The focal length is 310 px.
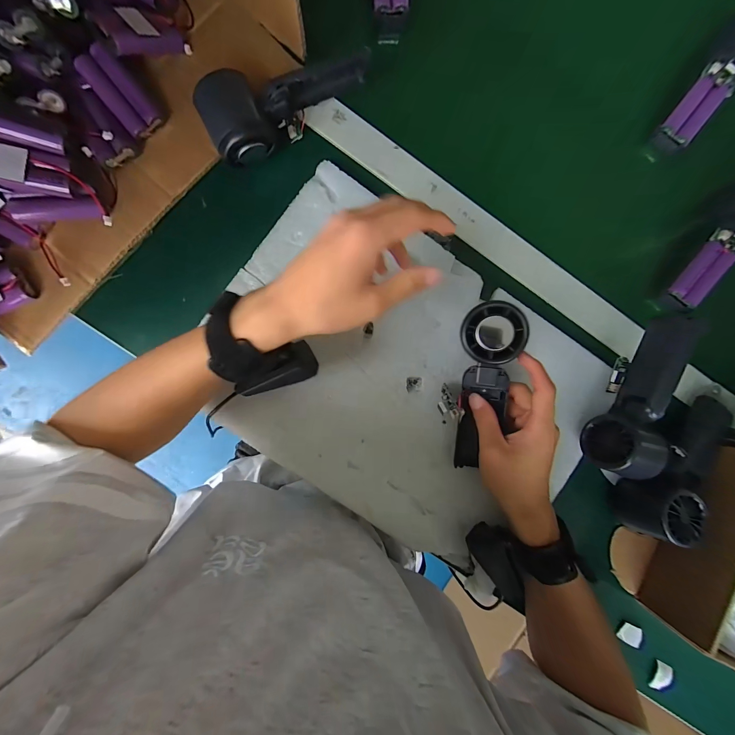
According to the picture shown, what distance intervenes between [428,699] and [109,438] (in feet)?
0.929

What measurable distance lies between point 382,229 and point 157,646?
25.4 cm

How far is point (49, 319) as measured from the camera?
0.310 m

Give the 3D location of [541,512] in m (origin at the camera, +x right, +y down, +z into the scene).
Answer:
(0.152, 0.127, 0.275)

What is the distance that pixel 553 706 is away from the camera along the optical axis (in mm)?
263

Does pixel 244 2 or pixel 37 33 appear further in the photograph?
pixel 244 2

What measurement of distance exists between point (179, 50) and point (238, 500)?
17.56 inches

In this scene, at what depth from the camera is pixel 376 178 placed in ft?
1.093

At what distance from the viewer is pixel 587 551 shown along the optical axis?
0.373m

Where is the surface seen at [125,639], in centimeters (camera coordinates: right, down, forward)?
(-11.9, 13.4, 15.5)

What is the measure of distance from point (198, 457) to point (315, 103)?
111.6cm

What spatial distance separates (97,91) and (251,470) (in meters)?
0.426

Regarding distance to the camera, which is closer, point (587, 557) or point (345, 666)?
point (345, 666)

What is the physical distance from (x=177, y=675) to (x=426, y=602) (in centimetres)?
26.1

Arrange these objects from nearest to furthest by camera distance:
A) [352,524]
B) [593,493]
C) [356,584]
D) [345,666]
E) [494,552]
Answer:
[345,666] < [356,584] < [494,552] < [352,524] < [593,493]

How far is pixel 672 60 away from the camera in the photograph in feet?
1.140

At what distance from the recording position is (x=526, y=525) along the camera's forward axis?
281 millimetres

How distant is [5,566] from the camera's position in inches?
5.96

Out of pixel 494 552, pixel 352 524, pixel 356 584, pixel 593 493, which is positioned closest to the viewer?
pixel 356 584

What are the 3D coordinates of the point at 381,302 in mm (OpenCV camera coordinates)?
(10, -45, 220)

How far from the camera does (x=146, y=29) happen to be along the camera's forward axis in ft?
0.923

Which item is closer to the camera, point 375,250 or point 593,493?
point 375,250

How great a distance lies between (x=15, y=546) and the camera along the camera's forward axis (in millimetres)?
158
